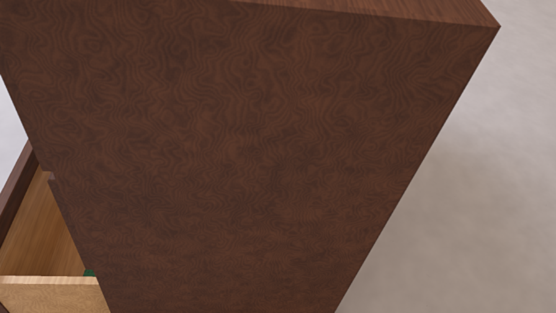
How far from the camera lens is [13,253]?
432 mm

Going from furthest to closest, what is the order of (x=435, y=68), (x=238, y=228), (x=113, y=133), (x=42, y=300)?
(x=42, y=300)
(x=238, y=228)
(x=113, y=133)
(x=435, y=68)

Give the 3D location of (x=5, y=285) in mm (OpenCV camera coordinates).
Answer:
(-267, 127, 402)

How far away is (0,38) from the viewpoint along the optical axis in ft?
0.65

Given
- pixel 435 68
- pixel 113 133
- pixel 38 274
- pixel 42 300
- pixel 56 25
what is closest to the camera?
pixel 56 25

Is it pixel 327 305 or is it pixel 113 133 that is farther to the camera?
pixel 327 305

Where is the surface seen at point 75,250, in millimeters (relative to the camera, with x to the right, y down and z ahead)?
(-268, 125, 542)

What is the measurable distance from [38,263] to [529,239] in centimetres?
72.1

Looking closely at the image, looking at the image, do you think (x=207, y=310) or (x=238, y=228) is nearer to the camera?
(x=238, y=228)

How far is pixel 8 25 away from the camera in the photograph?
0.19 meters

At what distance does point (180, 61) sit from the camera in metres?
0.21

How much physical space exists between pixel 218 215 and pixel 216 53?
0.14 meters

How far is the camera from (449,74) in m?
0.23

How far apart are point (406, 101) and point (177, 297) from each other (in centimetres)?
30.7

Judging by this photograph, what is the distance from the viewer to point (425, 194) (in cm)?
70.5

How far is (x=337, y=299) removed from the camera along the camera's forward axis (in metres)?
0.44

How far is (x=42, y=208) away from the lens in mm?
497

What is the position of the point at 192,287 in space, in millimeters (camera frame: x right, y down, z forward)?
(-84, 129, 403)

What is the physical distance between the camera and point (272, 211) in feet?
1.03

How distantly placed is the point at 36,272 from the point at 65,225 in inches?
3.38

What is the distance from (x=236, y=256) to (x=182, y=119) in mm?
165

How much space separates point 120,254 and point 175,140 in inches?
6.01
